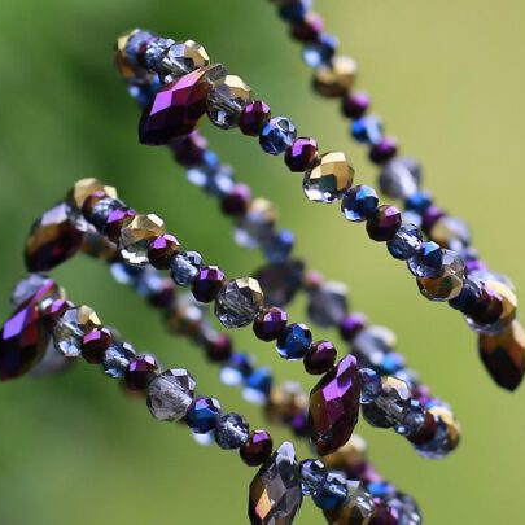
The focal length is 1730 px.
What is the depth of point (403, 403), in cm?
18.3
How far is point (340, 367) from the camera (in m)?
0.176
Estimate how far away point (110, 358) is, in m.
0.181
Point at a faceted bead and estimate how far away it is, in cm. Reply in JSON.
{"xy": [22, 336], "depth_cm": 18.6}
